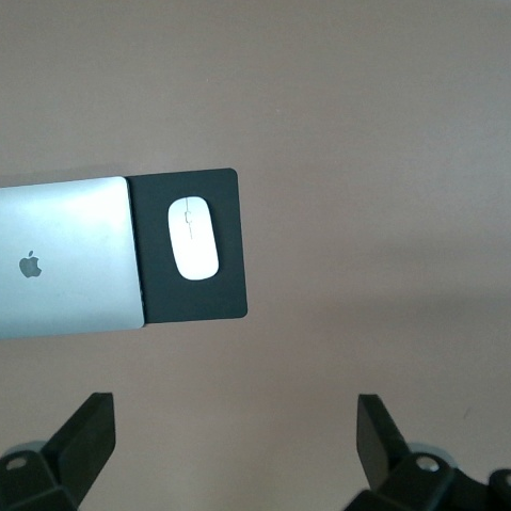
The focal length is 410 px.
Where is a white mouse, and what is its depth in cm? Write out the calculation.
Position in the image: (194, 237)
Edge pixels: (186, 196), (199, 280)
Span in the image = sqrt((199 - 186)^2 + (280 - 196)^2) = 85 px
Real span: about 11.5 cm
Distance = focal length * real span / span in the image = 410 * 11.5 / 85 = 55.5 cm
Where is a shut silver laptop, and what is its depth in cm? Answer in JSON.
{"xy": [29, 259], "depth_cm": 57.2}
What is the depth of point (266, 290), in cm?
58.2
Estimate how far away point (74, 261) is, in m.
0.571
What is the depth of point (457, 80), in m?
0.545
